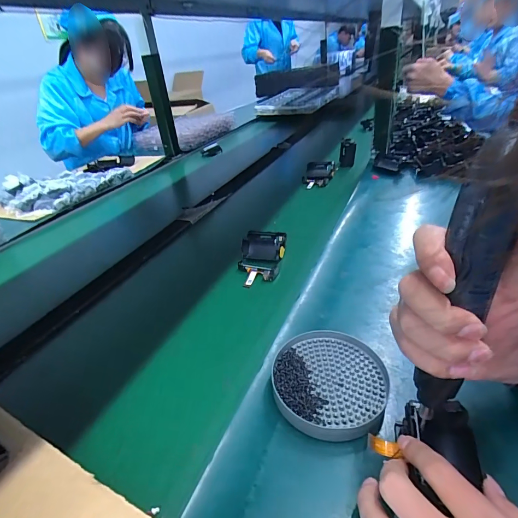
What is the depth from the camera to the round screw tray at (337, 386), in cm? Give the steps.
Edges: (272, 386), (389, 386)
Physical size across the line of sight ≈ 12.0 cm
Size in the image = 389 − 272 = 117 px
Focal length ≈ 340 px
Depth = focal length × physical size / size in the image = 340 × 12.0 / 117 = 34.9 cm
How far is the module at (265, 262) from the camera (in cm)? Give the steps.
Edges: (249, 230), (249, 287)
Physical size across the line of sight ≈ 9.3 cm
Size in the image = 287 − 230 = 57 px
Depth = focal length × physical size / size in the image = 340 × 9.3 / 57 = 55.5 cm
